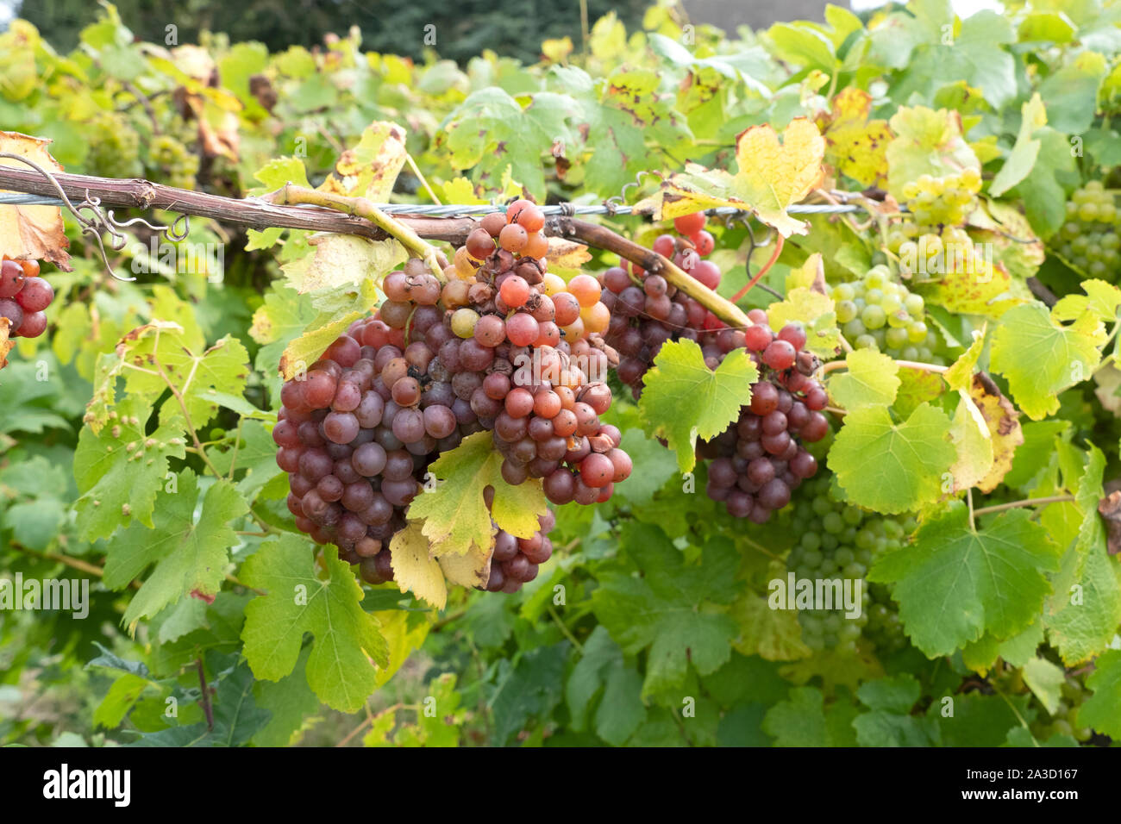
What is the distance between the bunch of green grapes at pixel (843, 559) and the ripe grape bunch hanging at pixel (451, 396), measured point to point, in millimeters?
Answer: 296 mm
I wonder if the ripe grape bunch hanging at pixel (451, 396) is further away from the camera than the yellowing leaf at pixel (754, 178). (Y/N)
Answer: N
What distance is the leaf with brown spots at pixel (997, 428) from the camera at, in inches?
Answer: 27.1 in
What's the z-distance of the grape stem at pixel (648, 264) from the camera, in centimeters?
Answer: 64.6 cm
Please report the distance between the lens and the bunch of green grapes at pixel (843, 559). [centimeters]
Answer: 72.5 cm
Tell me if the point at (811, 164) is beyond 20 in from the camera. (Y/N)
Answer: Y
